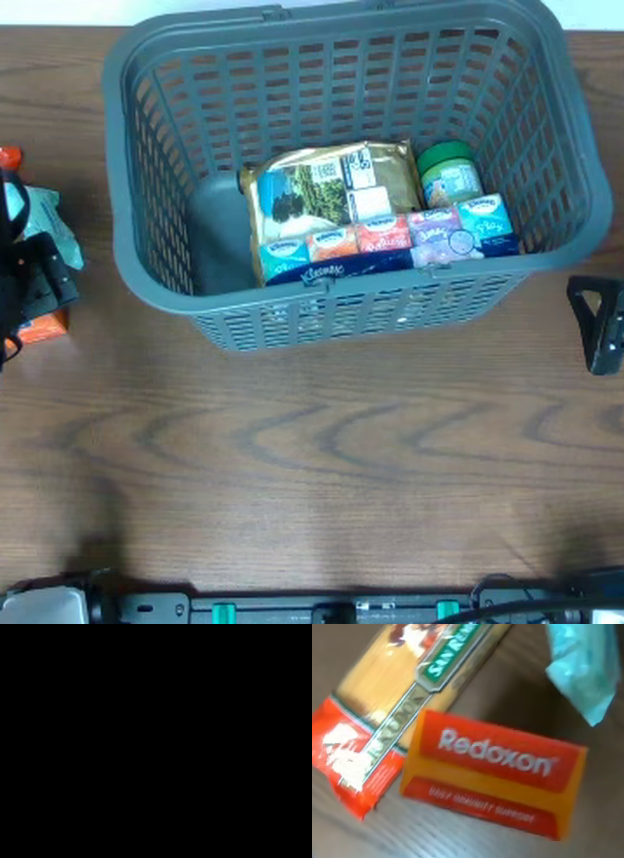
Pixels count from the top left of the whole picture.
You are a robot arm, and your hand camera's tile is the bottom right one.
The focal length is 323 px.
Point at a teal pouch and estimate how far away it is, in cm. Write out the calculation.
Pixel: (583, 641)
Endpoints: (550, 648), (618, 648)
Size in pixels = 618 - 550 = 68 px
True size ~ 4.8 cm
Distance from the camera = focal length * true size / size in pixels = 323 * 4.8 / 68 = 22.8 cm
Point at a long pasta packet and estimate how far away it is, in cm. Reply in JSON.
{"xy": [417, 682], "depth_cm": 24.9}
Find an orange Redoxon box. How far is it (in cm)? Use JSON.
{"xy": [495, 774], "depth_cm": 12.4}
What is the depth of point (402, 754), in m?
0.258
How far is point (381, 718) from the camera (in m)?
0.250
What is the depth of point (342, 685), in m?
0.261
